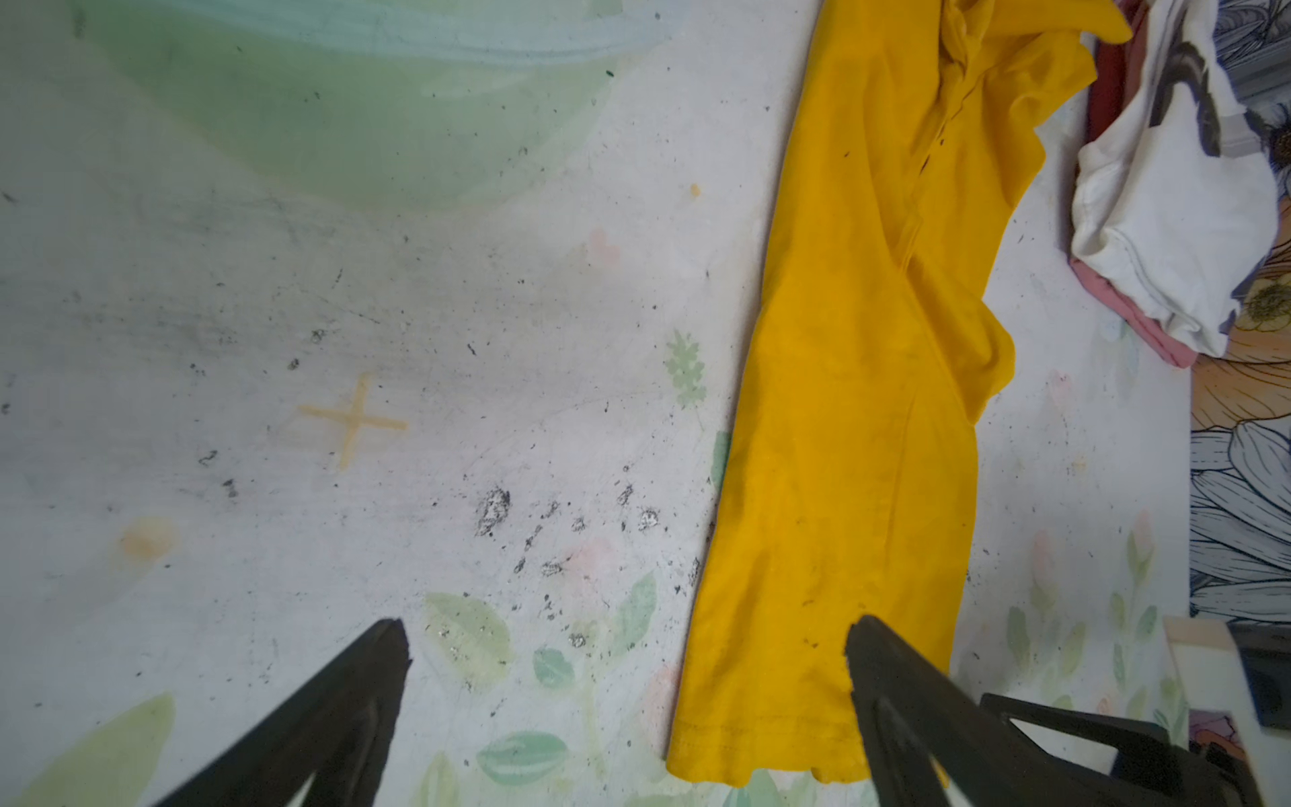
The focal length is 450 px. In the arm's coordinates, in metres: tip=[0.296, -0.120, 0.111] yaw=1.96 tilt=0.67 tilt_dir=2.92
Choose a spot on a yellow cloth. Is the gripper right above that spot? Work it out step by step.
Yellow cloth: at (881, 351)
Spot straight below the gripper: (523, 538)
Offset right in the image: about 0.218 m
Offset up in the image: about 0.084 m
Image right, in the arm's axes = (cos(yaw), sin(yaw)) = (cos(1.96), sin(1.96)) = (-0.379, 0.925)
Image up, in the arm's axes = (-sin(yaw), cos(yaw)) = (-0.925, -0.379)
Move = offset right * image right + offset up * image up = 0.218 * (-0.379, 0.925) + 0.084 * (-0.925, -0.379) = (-0.160, 0.170) m
Target = tip + move = (0.296, -0.120) + (-0.160, 0.170) = (0.136, 0.050) m
Distance to move = sqrt((-0.160)^2 + 0.170^2) = 0.233 m
Lined up (within 0.02 m)? 0.233 >= 0.02, so no
